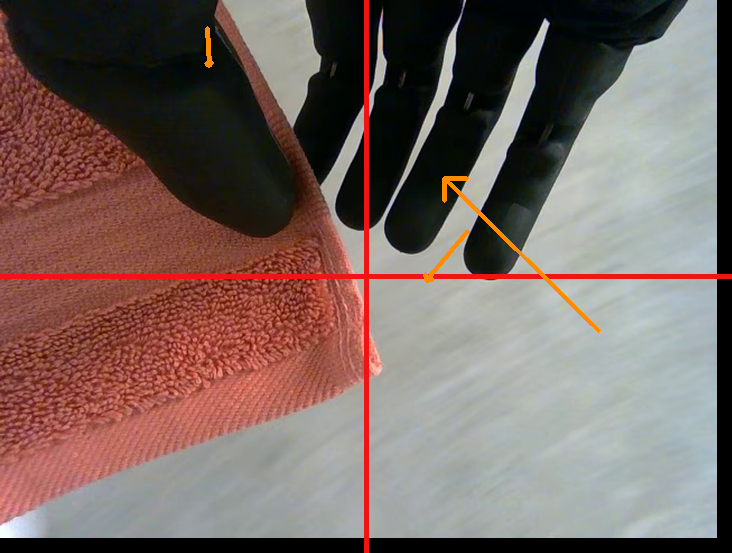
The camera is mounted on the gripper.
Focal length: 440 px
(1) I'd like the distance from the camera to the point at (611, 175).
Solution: From where the picture was taken, the point at (611, 175) is about 25 inches away.
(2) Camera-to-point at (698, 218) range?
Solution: The estimated depth of the point at (698, 218) from the camera is 28 inches.
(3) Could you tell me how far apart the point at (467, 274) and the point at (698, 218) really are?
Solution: The point at (467, 274) and the point at (698, 218) are 16 inches apart.
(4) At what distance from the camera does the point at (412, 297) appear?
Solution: The range from the camera to the point at (412, 297) is 23 inches.
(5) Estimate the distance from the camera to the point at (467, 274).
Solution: From the viewpoint of this photo, the point at (467, 274) is 24 inches away.
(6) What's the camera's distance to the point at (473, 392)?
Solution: Judging by eye, the point at (473, 392) is 25 inches from the camera.
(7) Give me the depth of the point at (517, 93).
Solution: The range from the camera to the point at (517, 93) is 23 inches.
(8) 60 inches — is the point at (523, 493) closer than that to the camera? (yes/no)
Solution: yes
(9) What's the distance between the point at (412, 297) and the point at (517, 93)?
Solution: Measured in 3D, the distance from the point at (412, 297) to the point at (517, 93) is 12 inches.
